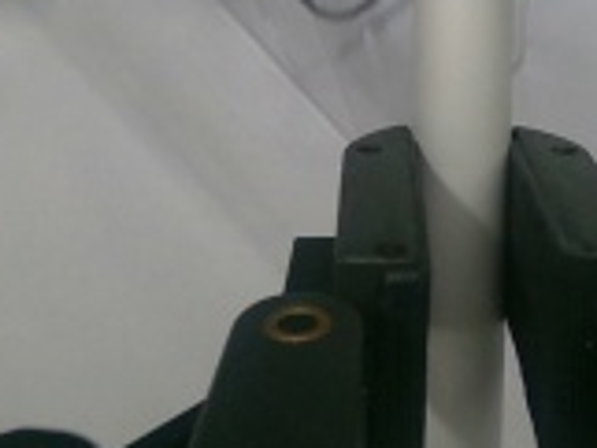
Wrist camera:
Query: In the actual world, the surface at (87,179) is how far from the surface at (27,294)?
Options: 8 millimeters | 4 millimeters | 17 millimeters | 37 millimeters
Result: 37 millimeters
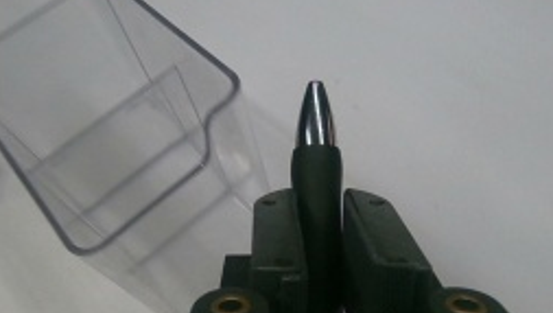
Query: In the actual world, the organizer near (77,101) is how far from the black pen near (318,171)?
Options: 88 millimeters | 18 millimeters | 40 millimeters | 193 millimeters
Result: 193 millimeters
